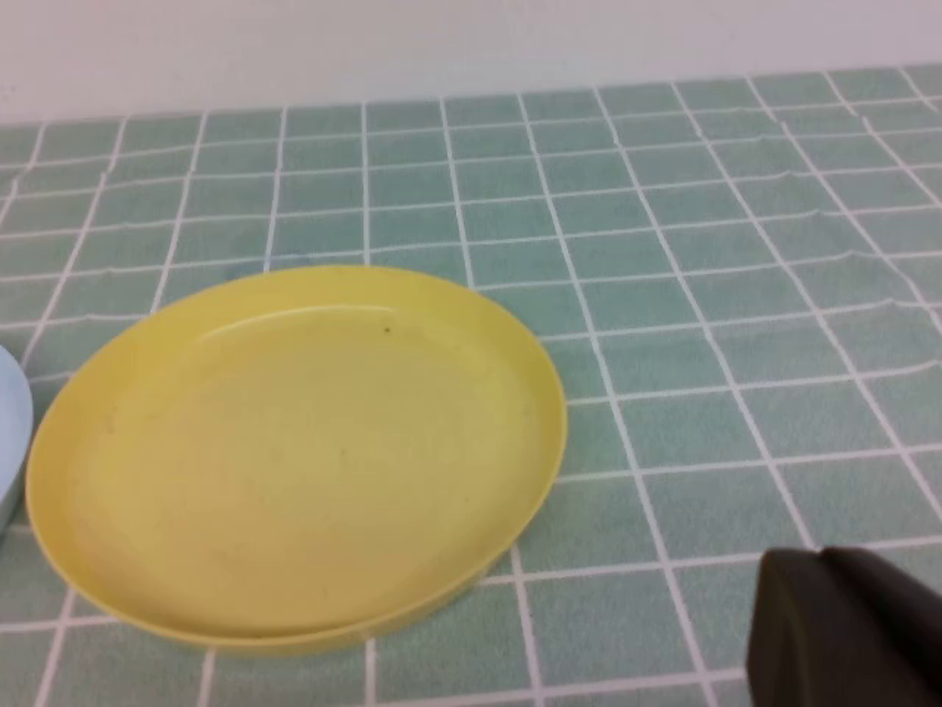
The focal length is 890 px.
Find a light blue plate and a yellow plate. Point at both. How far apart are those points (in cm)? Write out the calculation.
Light blue plate: pixel (21, 401), depth ≈ 34.3 cm
Yellow plate: pixel (305, 452), depth ≈ 33.4 cm
Difference across the image ≈ 11.2 cm
Depth difference = 34.3 - 33.4 = 0.9 cm
Total distance = sqrt(difference across the image^2 + depth difference^2) = sqrt(11.2^2 + 0.9^2) = 11.2 cm
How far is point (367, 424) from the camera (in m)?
0.344
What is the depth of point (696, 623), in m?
0.276
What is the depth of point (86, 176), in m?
0.508
